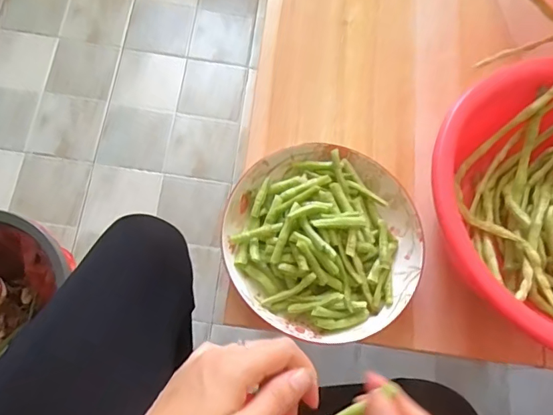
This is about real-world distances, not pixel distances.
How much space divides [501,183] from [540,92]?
0.090m

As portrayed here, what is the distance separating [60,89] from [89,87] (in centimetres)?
6.9

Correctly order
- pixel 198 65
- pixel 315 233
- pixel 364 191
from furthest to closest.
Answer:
pixel 198 65
pixel 364 191
pixel 315 233

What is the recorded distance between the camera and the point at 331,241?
417 mm

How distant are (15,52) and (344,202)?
3.385 ft

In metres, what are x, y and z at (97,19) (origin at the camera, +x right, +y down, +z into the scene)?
(-0.453, -0.475, 1.182)

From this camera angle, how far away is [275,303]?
0.415 meters

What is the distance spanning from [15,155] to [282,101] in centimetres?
78.7

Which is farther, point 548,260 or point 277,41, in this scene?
point 277,41

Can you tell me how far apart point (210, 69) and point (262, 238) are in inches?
32.19

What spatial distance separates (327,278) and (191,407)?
191 millimetres

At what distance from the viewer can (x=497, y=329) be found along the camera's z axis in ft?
1.474

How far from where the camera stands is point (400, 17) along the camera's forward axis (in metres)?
0.566

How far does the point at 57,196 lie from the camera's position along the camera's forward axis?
99.7 cm

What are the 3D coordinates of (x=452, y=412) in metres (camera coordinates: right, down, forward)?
(0.183, 0.215, 0.513)

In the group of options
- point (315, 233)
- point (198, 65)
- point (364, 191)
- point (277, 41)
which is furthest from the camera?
point (198, 65)

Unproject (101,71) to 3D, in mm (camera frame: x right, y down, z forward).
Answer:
(-428, -330, 1139)

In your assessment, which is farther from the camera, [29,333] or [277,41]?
[277,41]

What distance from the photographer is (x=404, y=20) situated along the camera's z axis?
565 mm

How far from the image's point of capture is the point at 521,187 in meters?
0.478

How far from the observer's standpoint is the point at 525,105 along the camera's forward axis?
0.473m

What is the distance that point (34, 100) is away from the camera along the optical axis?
3.562ft

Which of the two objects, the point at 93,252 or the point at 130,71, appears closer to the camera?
the point at 93,252
